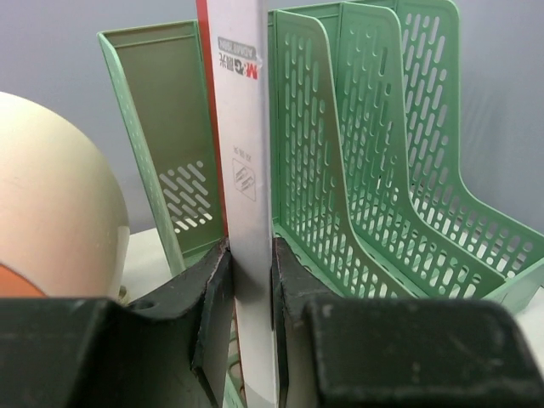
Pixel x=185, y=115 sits 32.3cm from the camera.
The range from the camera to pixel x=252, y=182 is 10.2cm.
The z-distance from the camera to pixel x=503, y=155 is 44.9cm.
